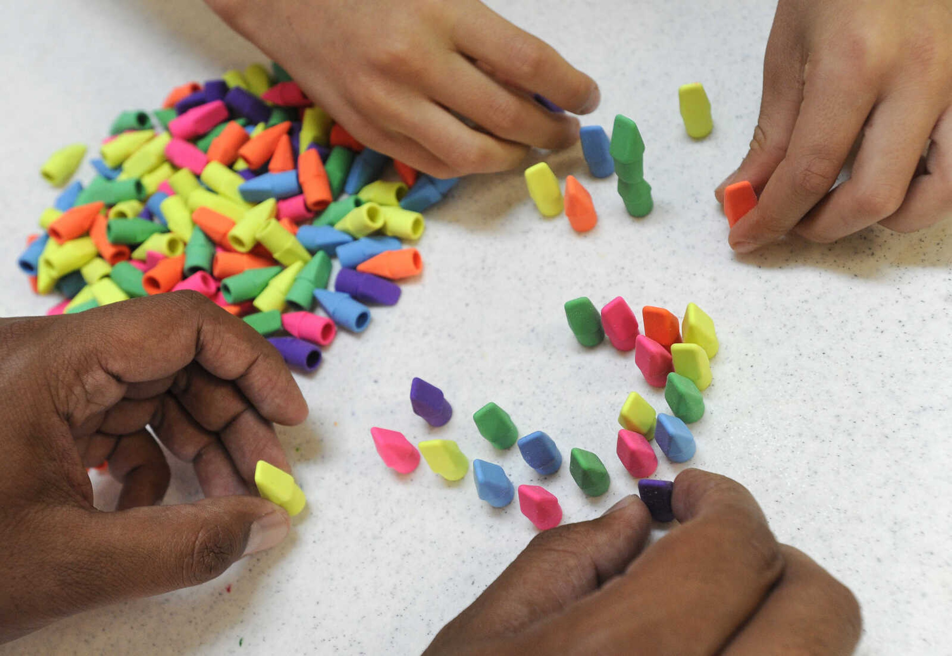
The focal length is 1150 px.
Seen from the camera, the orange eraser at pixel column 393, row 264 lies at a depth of 42.9cm.
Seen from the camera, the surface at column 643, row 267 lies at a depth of 41.2cm.
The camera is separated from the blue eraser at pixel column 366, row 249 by 43.8cm.
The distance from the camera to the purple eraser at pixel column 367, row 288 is 42.9cm.
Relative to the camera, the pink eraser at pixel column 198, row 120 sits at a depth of 48.5cm.
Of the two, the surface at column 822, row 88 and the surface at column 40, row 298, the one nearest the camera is the surface at column 822, row 88.
